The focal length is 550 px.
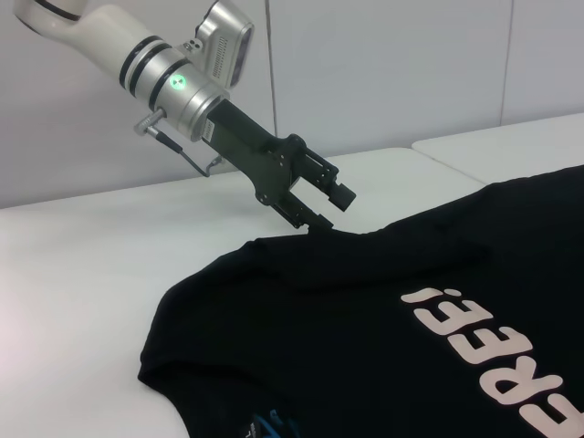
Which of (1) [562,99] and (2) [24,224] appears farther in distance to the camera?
(1) [562,99]

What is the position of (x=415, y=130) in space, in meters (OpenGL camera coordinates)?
(0.185, 0.142, -0.866)

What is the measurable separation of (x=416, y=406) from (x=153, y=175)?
0.528 meters

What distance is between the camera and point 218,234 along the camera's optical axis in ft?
1.945

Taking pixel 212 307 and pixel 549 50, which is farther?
pixel 549 50

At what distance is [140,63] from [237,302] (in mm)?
228

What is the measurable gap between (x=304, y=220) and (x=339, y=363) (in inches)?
7.73

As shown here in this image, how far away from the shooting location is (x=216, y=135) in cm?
51.5

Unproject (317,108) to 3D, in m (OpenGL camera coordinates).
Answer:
(0.029, 0.163, -0.798)

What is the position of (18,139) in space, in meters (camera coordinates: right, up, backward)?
(-0.340, 0.100, -0.684)

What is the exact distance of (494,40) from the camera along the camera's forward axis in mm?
848

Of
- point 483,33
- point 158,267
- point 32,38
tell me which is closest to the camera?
point 158,267

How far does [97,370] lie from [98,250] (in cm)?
20.3

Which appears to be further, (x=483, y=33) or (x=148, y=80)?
(x=483, y=33)

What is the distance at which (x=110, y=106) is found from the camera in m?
0.703

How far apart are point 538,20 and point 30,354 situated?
32.60 inches

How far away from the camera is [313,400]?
0.346 m

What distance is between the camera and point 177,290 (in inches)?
18.28

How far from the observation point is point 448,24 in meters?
0.813

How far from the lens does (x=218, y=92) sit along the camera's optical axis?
511 millimetres

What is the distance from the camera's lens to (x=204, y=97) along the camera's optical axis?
1.646 ft

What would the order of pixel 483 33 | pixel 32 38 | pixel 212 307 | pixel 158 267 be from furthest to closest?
pixel 483 33
pixel 32 38
pixel 158 267
pixel 212 307

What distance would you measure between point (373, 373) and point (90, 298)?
0.261m
